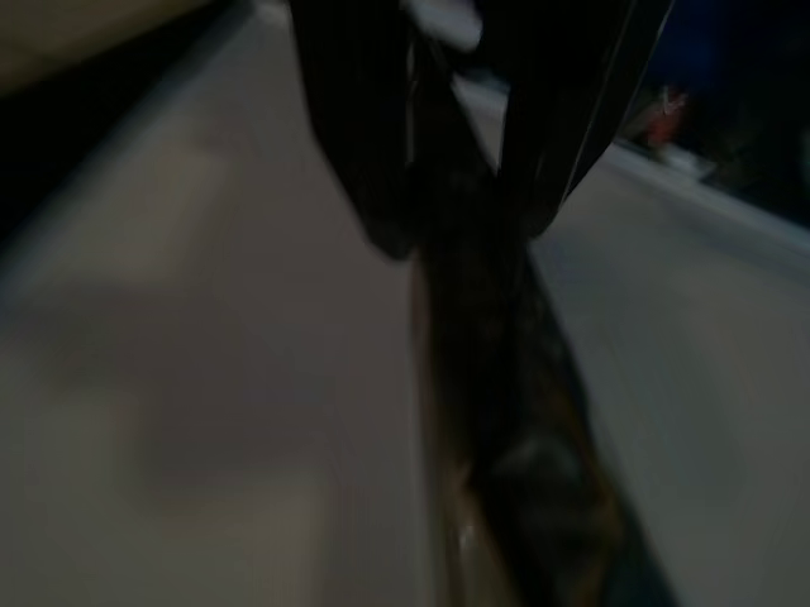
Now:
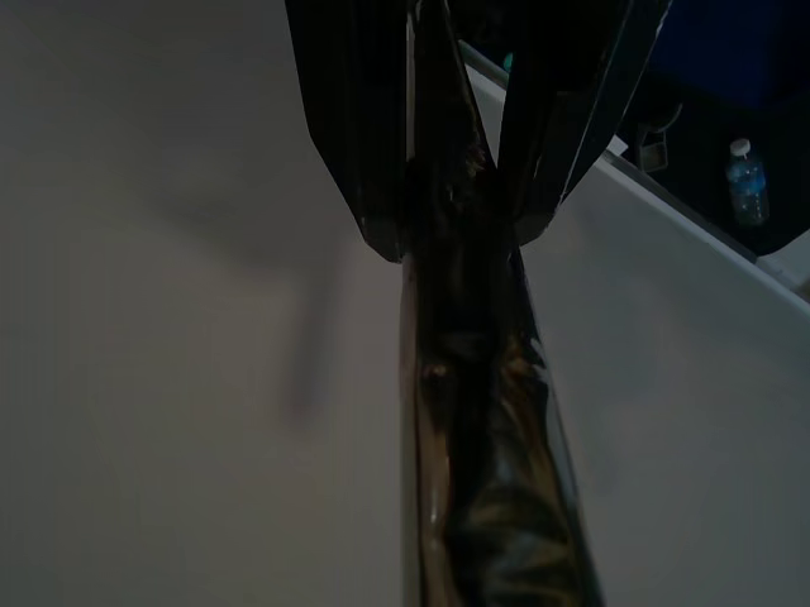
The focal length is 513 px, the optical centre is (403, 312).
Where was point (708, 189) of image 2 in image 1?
[790, 186]
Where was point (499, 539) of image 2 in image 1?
on the gripper
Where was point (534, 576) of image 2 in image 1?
on the gripper
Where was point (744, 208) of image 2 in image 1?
out of view
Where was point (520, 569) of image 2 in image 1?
on the gripper
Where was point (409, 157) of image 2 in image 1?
on the gripper
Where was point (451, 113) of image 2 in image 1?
on the gripper
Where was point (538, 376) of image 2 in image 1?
on the gripper
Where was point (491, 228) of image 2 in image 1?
on the gripper
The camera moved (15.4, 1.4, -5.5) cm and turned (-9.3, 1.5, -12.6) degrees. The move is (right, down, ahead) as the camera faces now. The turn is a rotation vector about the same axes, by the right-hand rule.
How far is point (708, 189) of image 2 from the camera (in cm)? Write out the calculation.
Match in image 1: (790, 186)
Lens distortion: small
With the camera's turn undone = (790, 186) rotated by (9.3, -1.5, 12.6) degrees = (812, 188)
Shift in x = 812 − 708 = 104 px
Pixels from centre = 812 − 403 = 409 px
Depth = (focal length × move right − pixels from centre × move ahead) / shift = (513 × 15.4 − 409 × (-5.5)) / 104 = (7900.2 − (-2249.5)) / 104 = 10149.7 / 104 = 97.6 cm
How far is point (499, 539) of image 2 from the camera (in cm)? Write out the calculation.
Match in image 1: it moves with the camera, so can't triangulate
Depth by eye ≈ 6.4 cm
